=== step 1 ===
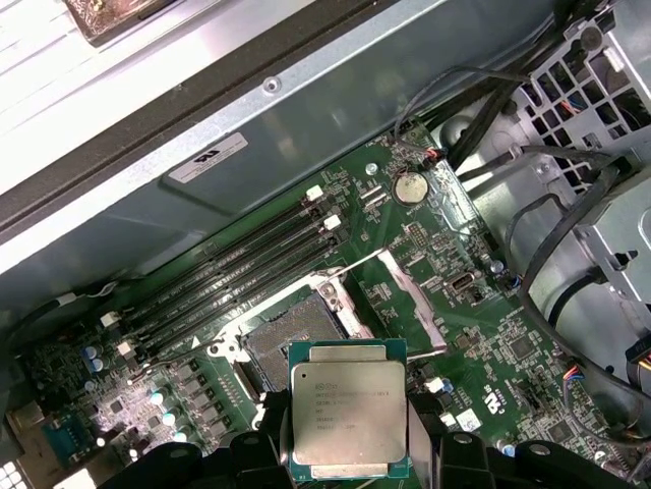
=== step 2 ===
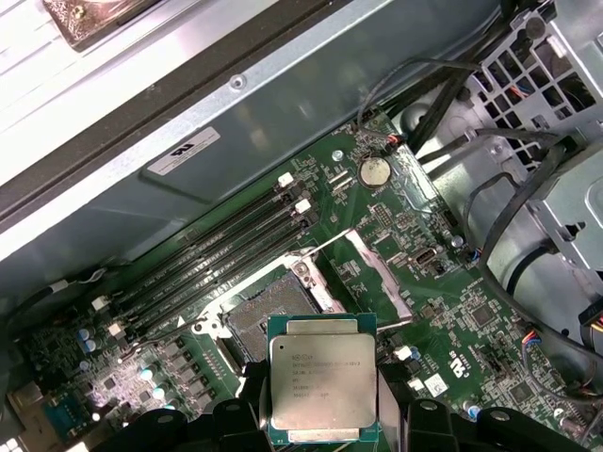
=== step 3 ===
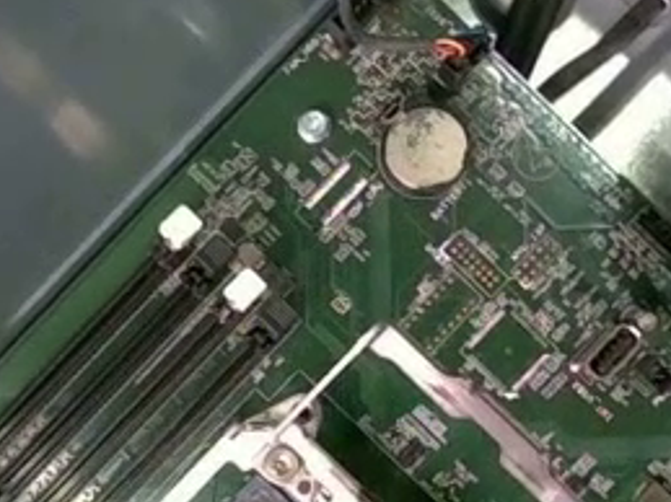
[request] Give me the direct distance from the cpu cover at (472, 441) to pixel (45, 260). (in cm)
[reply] 11.0 centimeters.
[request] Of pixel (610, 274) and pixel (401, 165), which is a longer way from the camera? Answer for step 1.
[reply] Pixel (401, 165).
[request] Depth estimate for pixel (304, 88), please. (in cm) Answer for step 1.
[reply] 11.3 centimeters.
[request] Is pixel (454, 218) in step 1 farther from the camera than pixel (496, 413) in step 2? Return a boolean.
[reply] True
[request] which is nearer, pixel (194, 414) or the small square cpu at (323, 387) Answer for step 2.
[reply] The small square cpu at (323, 387).
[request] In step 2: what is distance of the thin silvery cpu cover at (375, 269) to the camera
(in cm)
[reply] 25.6 centimeters.
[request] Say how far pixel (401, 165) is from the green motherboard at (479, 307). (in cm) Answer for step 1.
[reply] 10.3 centimeters.
